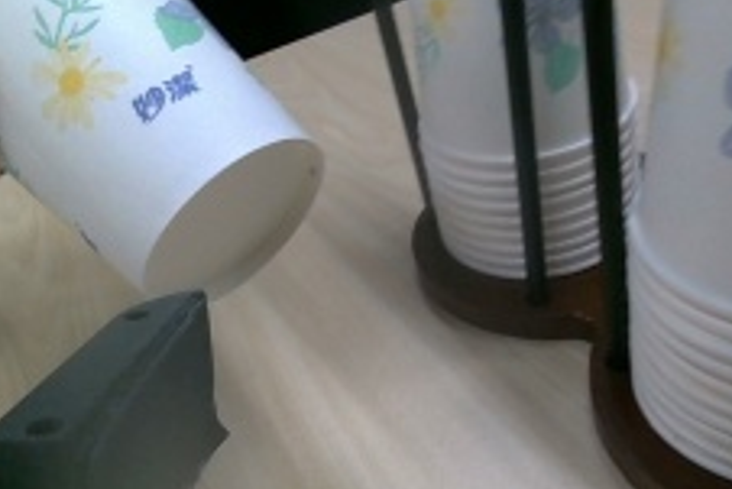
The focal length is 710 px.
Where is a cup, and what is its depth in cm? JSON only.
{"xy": [153, 144], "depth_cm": 14.5}
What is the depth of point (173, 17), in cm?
15.5
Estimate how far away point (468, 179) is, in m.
0.218
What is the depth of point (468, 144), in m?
0.211
